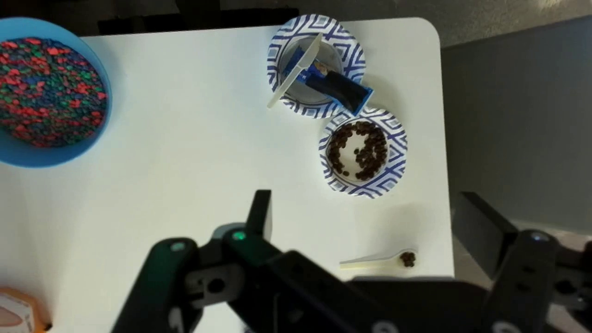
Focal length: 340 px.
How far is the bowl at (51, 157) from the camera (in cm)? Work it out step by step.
Actual size ~ 17.2 cm
Opposite edges: (55, 25), (55, 165)
Size in the image = 165 - 25 = 140 px
Depth = focal length * actual size / size in the image = 340 * 17.2 / 140 = 41.8 cm
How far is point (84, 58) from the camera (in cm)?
44.4
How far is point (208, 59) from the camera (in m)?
0.489
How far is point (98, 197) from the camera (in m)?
0.485
